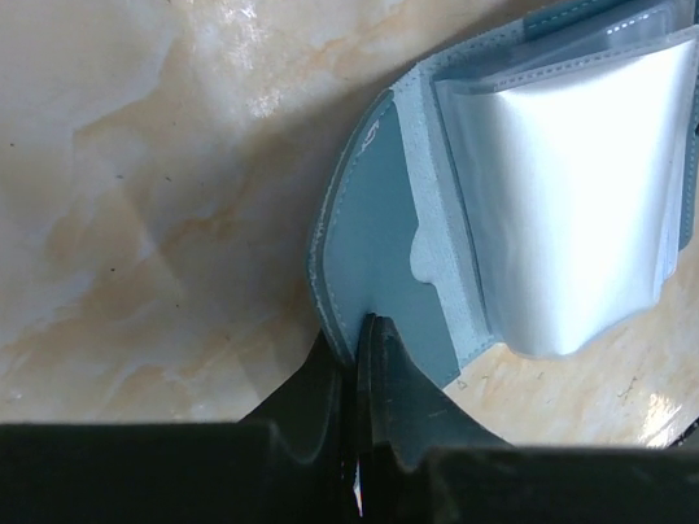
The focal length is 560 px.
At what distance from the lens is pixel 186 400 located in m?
0.138

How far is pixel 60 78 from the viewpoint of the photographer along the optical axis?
0.099 m

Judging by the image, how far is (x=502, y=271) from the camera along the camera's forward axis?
16.0 cm

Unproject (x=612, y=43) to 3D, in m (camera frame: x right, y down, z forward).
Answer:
(0.065, -0.054, 0.136)

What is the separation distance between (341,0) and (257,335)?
0.081 m

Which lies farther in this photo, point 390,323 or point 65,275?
point 390,323

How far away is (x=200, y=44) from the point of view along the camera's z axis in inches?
4.30

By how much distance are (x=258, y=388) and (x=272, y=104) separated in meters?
0.073

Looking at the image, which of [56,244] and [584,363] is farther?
[584,363]

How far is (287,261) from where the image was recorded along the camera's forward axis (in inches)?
5.47

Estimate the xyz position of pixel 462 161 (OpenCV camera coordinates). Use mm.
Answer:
(30, -26, 147)

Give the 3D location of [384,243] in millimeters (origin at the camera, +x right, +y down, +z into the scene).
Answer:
(9, -5, 144)

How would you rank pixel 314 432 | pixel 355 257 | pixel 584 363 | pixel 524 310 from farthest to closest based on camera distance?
pixel 584 363 > pixel 524 310 > pixel 355 257 > pixel 314 432

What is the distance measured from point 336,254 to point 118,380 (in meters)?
0.056

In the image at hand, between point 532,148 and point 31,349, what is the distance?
11.9 centimetres

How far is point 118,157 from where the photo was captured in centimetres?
10.9

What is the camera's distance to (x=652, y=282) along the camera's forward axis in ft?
0.571

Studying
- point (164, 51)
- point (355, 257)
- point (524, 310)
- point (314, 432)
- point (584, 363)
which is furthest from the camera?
point (584, 363)

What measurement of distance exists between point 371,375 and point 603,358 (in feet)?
0.623

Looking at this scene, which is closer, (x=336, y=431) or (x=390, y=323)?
(x=336, y=431)

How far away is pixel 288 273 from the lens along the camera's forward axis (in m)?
0.141

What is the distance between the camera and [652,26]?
0.453 feet

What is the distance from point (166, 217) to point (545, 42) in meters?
0.101
